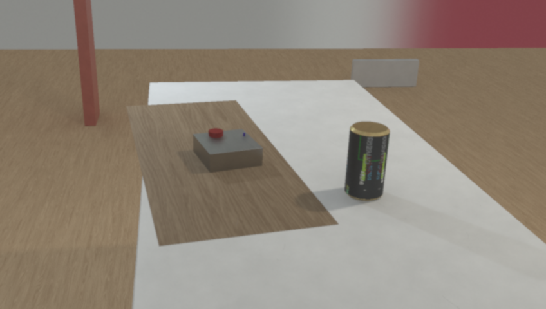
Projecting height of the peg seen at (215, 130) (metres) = 0.010
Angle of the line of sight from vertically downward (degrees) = 68
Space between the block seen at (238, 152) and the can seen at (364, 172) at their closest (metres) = 0.174
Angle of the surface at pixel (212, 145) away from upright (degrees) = 90
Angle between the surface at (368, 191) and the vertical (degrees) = 0
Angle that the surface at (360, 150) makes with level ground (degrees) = 90
